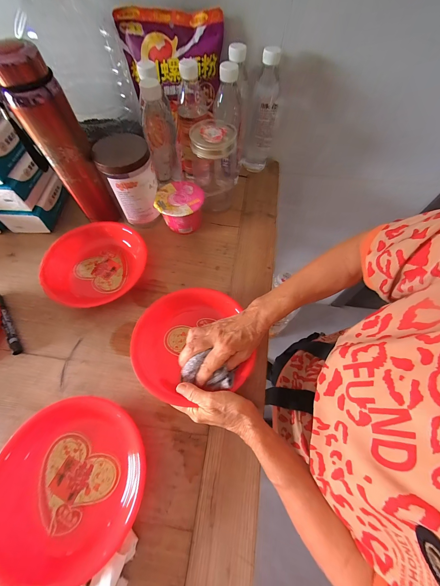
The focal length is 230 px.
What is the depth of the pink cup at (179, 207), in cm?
50.5
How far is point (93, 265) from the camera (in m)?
0.433
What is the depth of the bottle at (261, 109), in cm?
52.0
